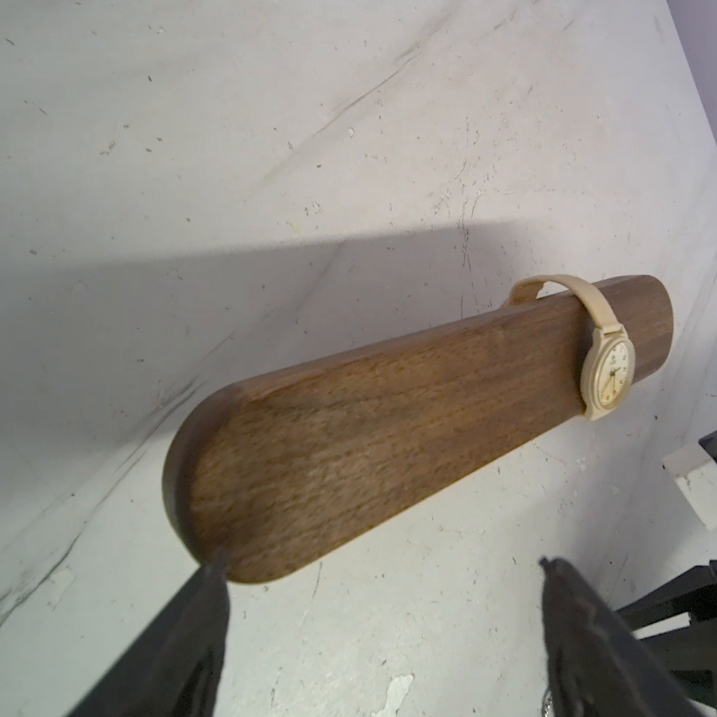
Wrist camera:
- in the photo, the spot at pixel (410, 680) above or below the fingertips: below
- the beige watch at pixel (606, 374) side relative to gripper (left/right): right
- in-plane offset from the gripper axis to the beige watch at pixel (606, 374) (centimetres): 9.2 to the right and 2.7 down
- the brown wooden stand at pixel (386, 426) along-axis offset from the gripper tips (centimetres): 5.5
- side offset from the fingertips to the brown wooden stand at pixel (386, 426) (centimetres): 0.2 to the left
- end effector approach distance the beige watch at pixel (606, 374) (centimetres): 11.1
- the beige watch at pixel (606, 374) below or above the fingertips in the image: above
